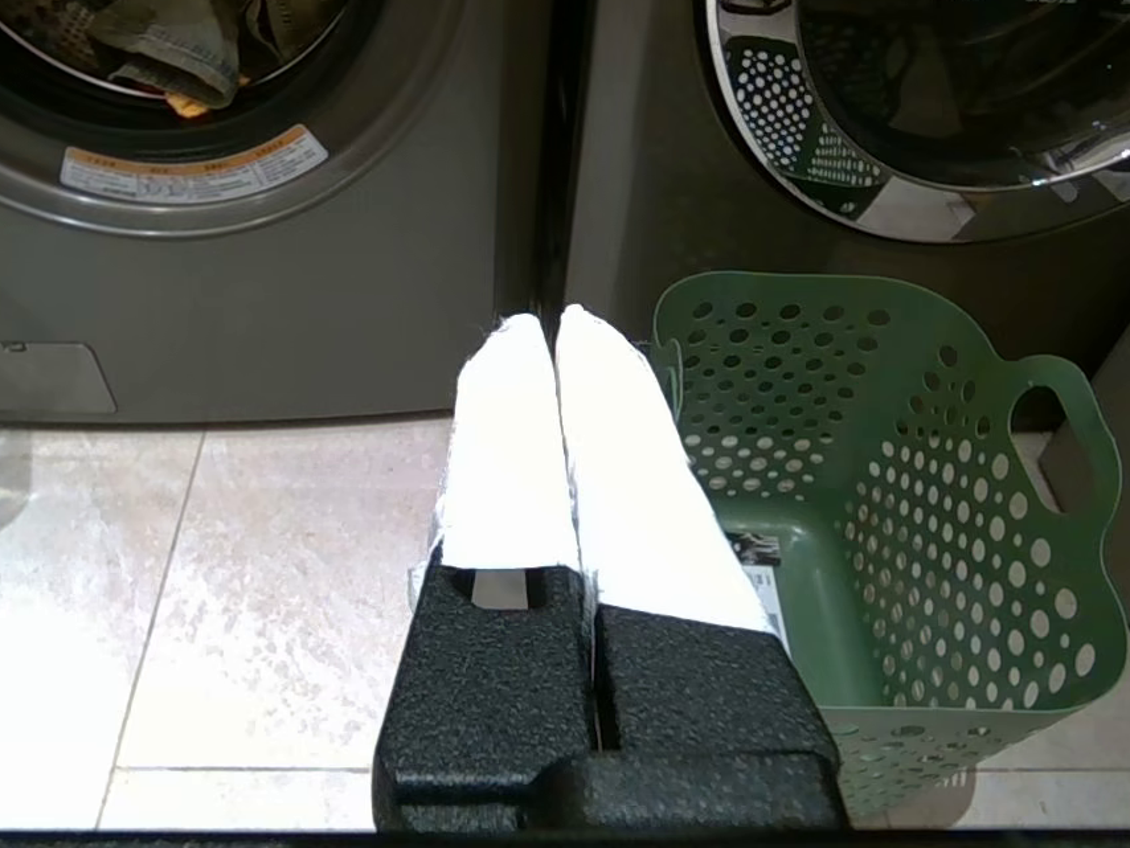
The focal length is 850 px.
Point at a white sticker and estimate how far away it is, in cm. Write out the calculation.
Pixel: (228, 177)
Endpoints: (62, 182), (327, 156)
Apparent span = sqrt((327 - 62)**2 + (182 - 156)**2) = 266 px
True span ~ 24.6 cm
Depth = focal length * true span / apparent span = 850 * 24.6 / 266 = 78.6 cm
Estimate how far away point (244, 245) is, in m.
0.81
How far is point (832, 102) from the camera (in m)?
0.69
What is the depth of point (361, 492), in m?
0.96
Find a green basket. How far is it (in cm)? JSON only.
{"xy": [844, 389], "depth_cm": 80.1}
